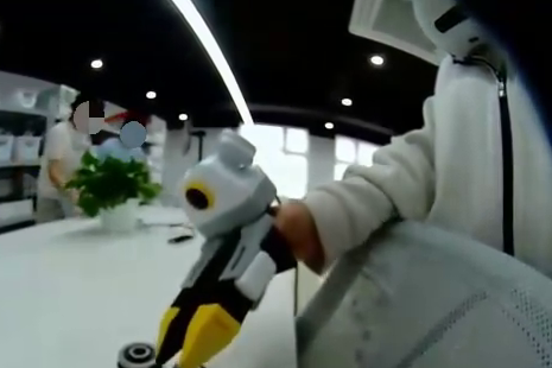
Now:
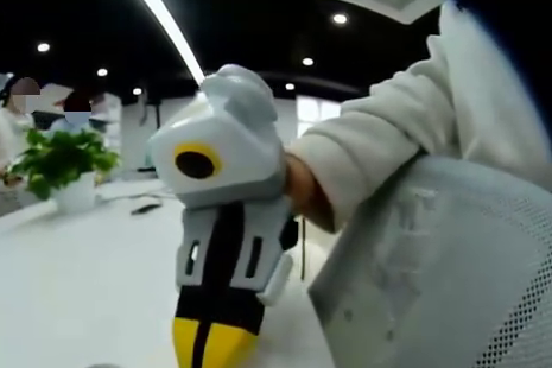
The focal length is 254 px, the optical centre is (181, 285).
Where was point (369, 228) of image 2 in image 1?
[350, 273]
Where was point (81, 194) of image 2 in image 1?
[124, 215]
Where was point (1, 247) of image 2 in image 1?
[52, 252]
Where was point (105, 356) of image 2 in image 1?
[141, 341]
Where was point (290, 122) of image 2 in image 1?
[327, 161]
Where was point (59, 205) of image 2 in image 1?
[104, 223]
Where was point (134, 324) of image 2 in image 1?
hidden
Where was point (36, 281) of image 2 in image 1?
[88, 285]
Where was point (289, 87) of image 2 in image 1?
[328, 126]
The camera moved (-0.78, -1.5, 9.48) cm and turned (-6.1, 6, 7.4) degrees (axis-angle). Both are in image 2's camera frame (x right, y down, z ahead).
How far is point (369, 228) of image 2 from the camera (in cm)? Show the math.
Same point in image 1: (350, 273)
Lens distortion: too large to triangulate
Depth by eye ≈ 20.6 cm
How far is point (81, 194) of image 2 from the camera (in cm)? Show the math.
Same point in image 1: (124, 215)
Lens distortion: too large to triangulate
Depth by eye ≈ 72.9 cm
